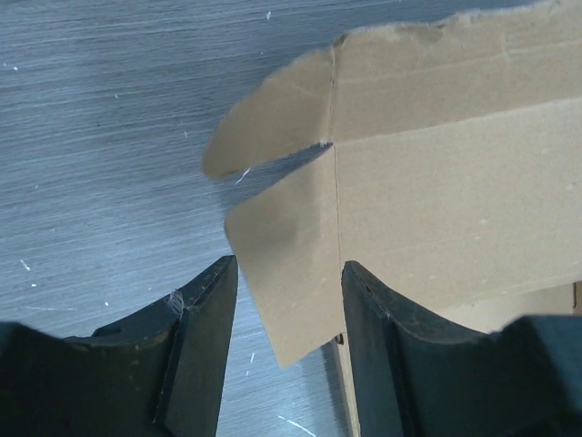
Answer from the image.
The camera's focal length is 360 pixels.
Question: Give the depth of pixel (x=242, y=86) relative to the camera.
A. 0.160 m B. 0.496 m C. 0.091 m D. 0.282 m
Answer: D

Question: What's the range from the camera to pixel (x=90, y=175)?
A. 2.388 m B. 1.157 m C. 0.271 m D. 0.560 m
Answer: C

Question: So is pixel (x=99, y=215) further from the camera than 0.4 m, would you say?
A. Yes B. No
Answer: B

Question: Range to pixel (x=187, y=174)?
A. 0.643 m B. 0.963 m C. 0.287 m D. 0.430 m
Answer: C

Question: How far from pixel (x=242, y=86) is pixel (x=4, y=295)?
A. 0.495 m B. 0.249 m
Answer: B

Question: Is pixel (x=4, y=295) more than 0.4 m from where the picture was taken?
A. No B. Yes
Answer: A

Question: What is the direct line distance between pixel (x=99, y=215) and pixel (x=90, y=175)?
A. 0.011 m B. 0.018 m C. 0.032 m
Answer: C

